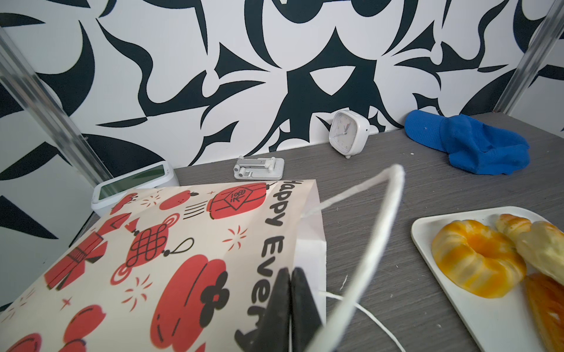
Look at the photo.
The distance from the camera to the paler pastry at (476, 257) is 0.241 m.
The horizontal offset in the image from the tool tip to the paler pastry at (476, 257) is 0.232 m to the right.
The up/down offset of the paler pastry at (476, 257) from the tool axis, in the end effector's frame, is 0.113 m down.
